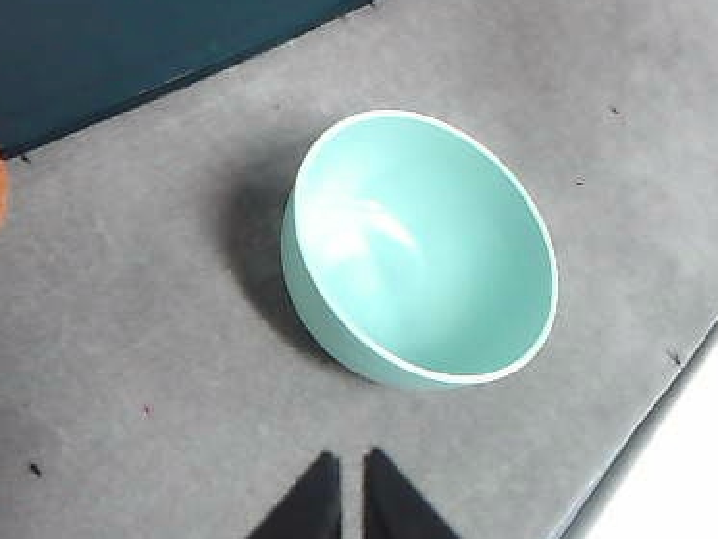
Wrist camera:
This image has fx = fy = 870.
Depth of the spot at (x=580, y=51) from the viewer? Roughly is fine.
Close to 0.54 m.
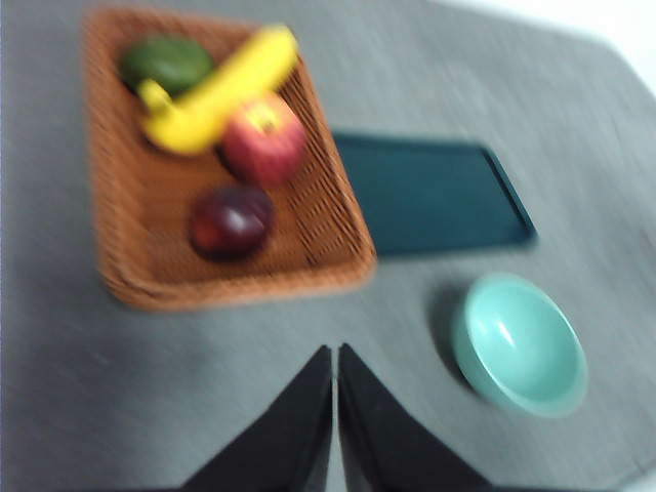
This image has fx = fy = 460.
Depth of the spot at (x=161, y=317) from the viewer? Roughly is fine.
Close to 0.34 m.
